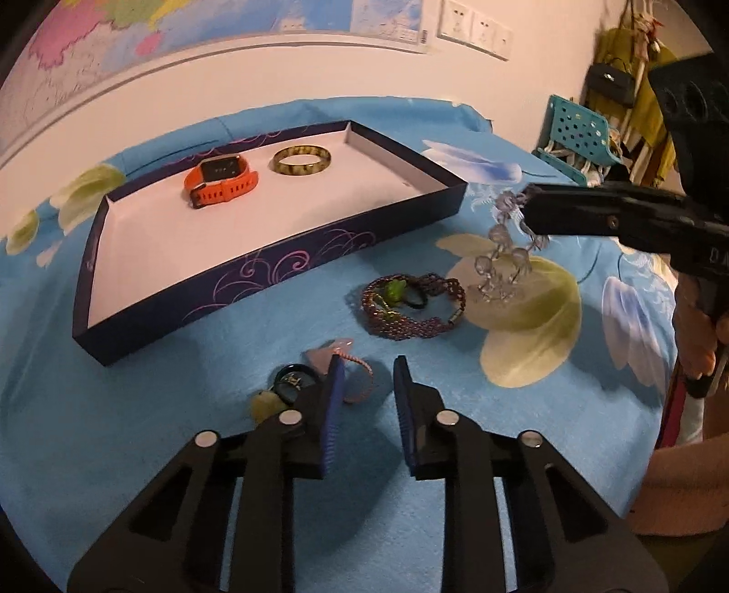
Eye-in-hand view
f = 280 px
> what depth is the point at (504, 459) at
6.2 cm
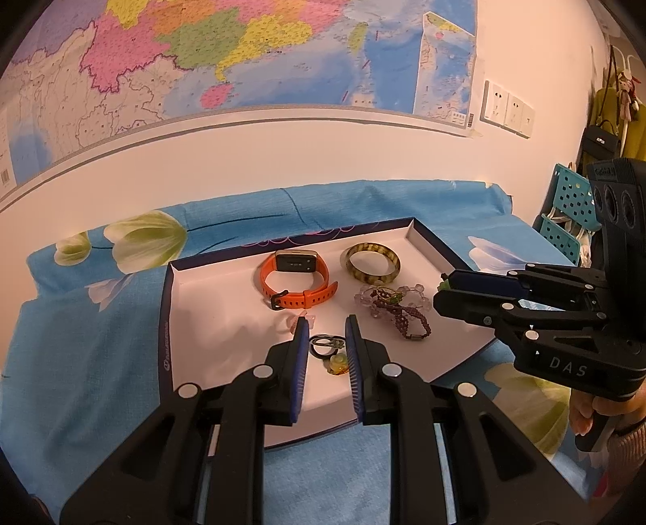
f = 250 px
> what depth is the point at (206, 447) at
5.6 cm
